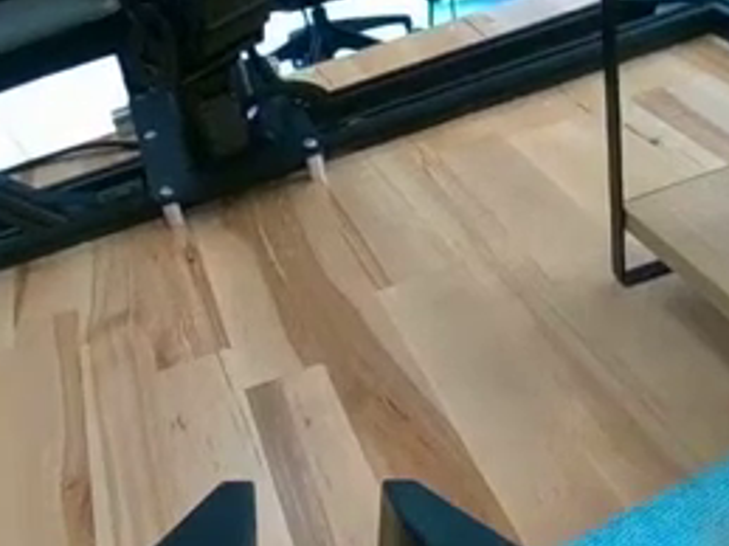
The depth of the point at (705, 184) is 19.1 in.
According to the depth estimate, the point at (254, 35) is 25.1 in from the camera.
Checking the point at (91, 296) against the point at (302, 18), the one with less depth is the point at (91, 296).
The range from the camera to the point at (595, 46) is 28.9 in.
